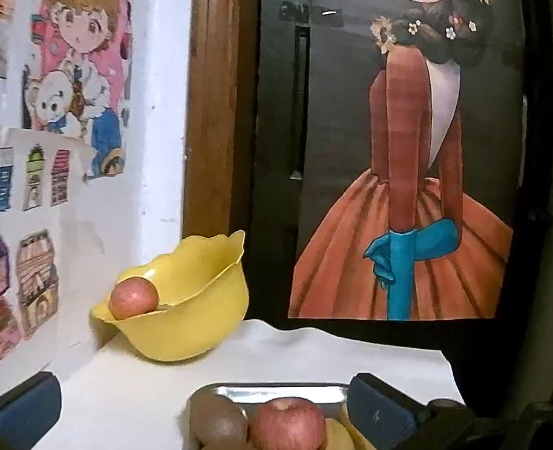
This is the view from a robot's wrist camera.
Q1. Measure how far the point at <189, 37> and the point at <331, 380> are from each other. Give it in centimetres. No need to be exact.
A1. The distance is about 57 centimetres.

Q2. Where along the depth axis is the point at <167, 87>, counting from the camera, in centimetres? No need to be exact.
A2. Its depth is about 70 centimetres.

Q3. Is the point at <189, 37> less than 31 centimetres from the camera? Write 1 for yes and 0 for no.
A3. 0

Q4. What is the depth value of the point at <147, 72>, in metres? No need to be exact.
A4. I'd say 0.68 metres.

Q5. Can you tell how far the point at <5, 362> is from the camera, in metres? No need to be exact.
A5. Approximately 0.35 metres.

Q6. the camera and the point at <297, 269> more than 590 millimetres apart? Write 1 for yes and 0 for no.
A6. 1

